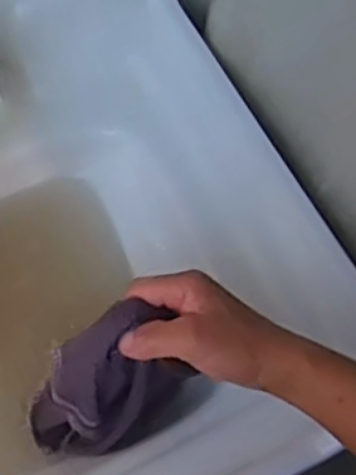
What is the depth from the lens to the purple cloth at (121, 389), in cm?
51.7
